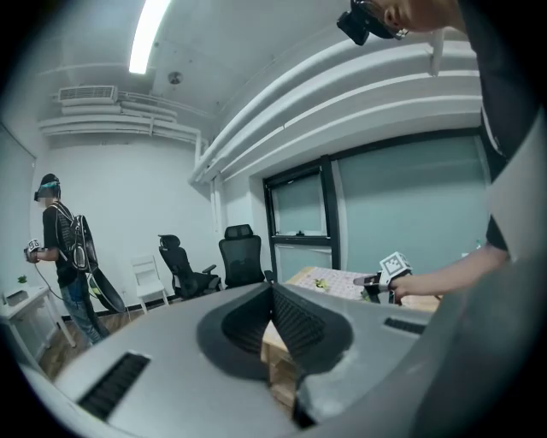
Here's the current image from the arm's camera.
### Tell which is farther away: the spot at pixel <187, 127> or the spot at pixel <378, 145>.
the spot at pixel <187, 127>

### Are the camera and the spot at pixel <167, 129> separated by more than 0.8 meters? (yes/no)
yes

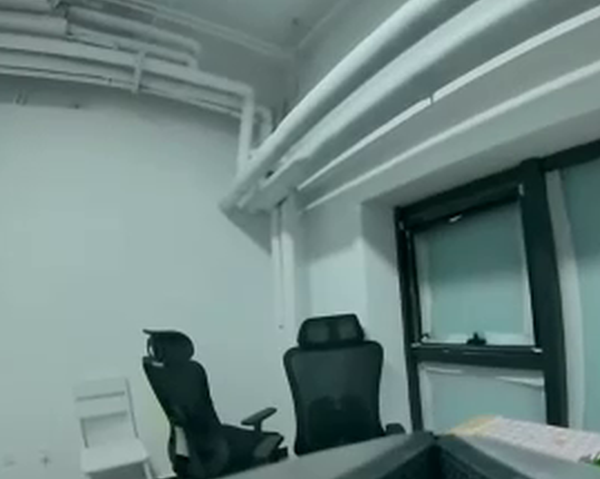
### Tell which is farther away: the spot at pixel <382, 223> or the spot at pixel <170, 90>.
the spot at pixel <170, 90>

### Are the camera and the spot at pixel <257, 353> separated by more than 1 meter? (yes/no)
yes

